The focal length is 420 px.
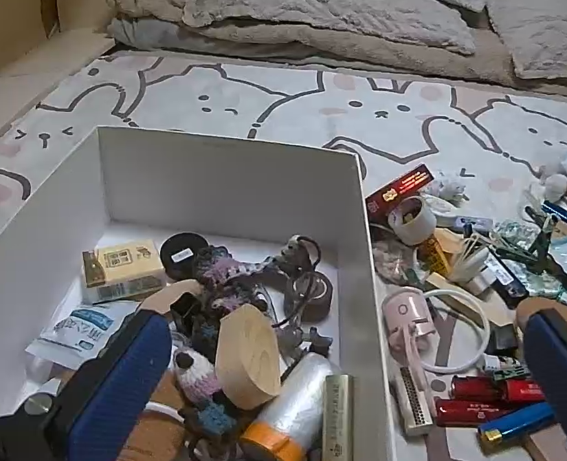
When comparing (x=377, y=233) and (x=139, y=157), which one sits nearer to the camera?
(x=139, y=157)

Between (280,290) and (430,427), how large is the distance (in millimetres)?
182

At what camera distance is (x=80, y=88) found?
0.691 m

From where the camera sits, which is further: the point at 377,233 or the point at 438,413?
the point at 377,233

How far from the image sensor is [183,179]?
0.413 meters

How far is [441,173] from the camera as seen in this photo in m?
0.495

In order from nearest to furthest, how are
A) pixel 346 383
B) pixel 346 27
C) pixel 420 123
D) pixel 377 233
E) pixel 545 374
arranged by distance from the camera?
pixel 545 374, pixel 346 383, pixel 377 233, pixel 420 123, pixel 346 27

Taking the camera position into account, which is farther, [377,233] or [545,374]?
[377,233]

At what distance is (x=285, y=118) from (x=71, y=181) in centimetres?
40.4

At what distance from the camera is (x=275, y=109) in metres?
0.696

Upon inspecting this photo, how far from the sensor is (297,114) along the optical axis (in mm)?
687

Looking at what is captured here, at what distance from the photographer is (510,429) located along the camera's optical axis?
0.263 metres

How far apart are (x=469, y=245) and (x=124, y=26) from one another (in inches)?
34.17

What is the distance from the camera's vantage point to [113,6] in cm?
84.3

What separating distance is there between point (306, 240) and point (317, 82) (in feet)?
1.627

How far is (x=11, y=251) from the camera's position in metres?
0.265

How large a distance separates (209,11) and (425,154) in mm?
567

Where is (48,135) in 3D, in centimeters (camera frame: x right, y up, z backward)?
(-36.9, 13.6, -57.0)

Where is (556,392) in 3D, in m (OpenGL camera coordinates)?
(0.064, -0.041, -0.081)

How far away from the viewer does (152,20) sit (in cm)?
84.1

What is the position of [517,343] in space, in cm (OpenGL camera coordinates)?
(20.0, -10.4, -31.9)

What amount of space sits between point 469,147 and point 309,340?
0.444 m

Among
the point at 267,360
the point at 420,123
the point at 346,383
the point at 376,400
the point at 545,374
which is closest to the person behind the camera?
the point at 545,374
